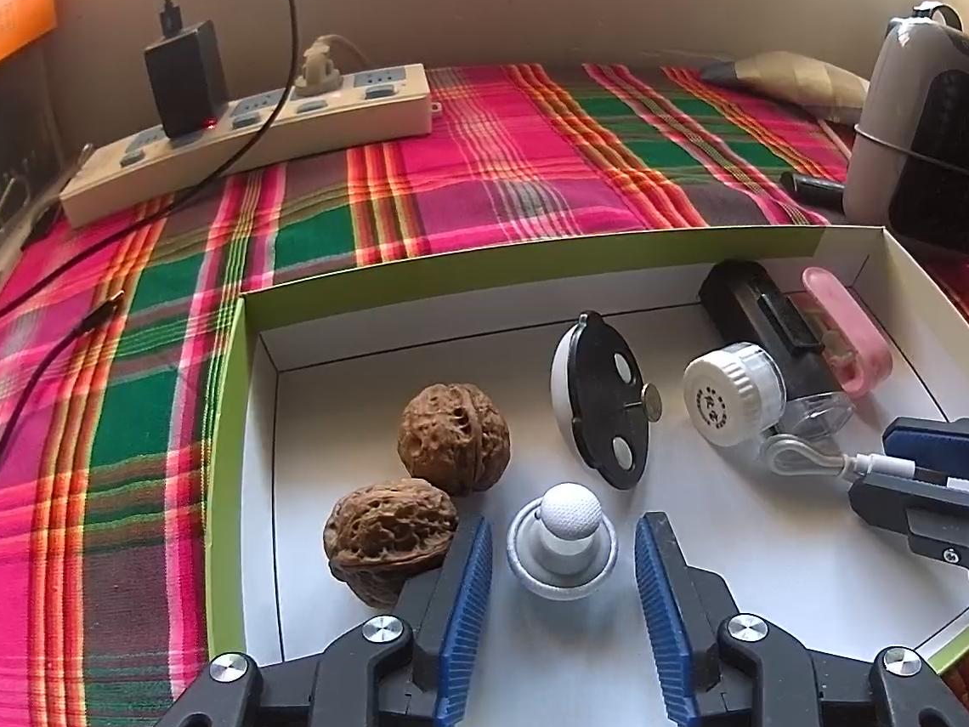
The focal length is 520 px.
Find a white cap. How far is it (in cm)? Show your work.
Position in the image: (733, 387)
Endpoints: (719, 350), (749, 438)
Size in pixels = sqrt((749 - 719)^2 + (438 - 350)^2) = 93 px
True size ≈ 2.6 cm
Depth = focal length * true size / size in pixels = 520 * 2.6 / 93 = 14.5 cm
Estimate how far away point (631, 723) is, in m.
0.103
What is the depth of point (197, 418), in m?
0.141
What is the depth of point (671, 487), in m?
0.141
